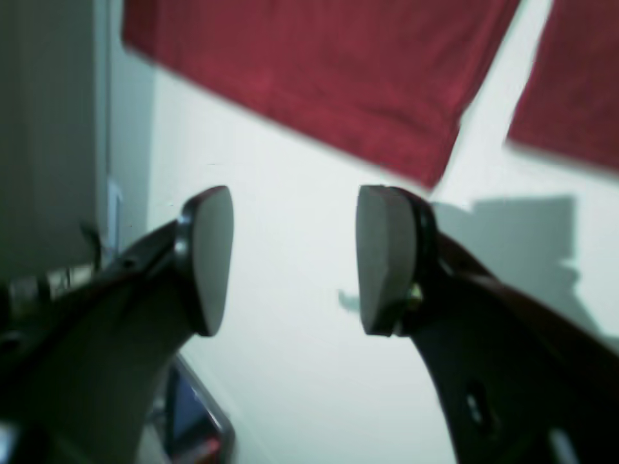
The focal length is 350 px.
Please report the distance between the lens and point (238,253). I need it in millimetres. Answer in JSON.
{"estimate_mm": 396}
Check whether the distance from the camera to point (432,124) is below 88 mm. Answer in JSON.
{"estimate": false}
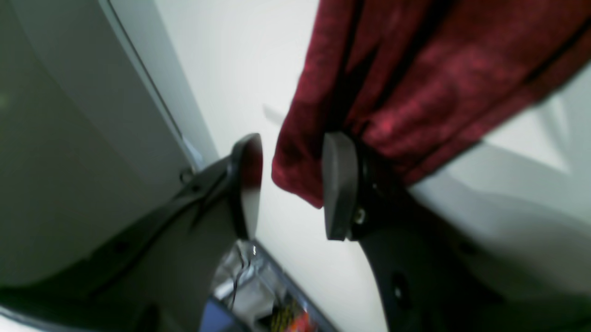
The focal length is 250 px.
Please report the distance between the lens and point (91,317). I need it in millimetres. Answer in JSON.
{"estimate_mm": 40}
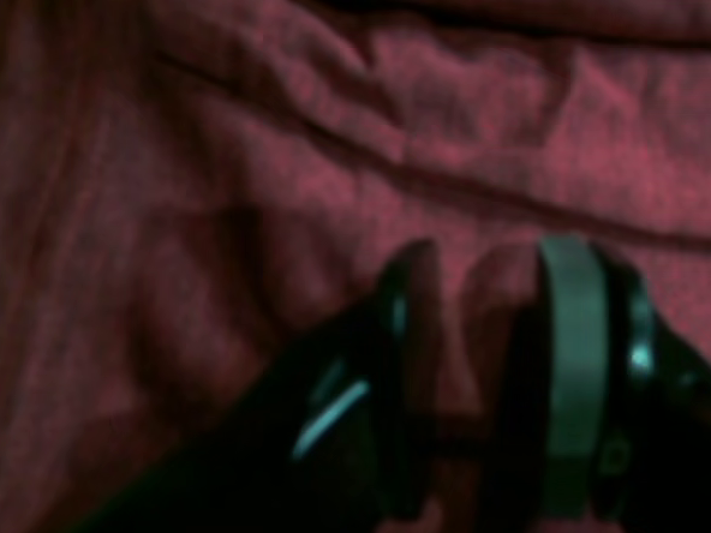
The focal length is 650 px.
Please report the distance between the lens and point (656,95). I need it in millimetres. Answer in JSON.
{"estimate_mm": 136}
